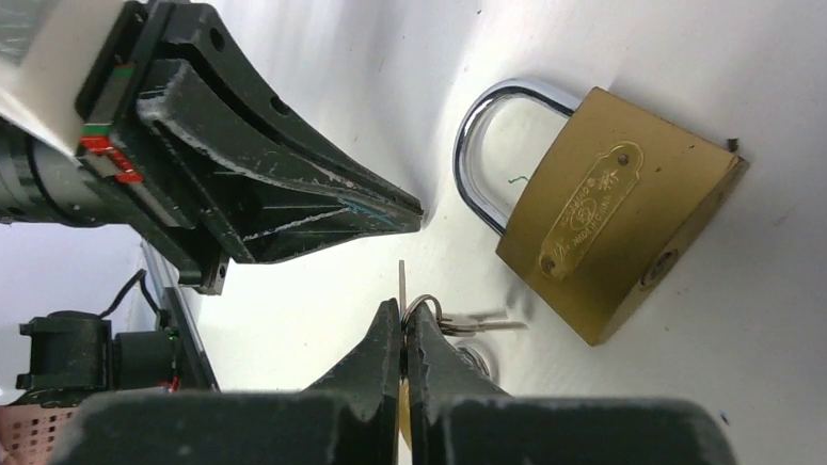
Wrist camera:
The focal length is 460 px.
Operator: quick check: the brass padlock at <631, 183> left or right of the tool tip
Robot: Right, that's it.
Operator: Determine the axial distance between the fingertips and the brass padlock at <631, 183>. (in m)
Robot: The brass padlock at <631, 183>: 0.019 metres.
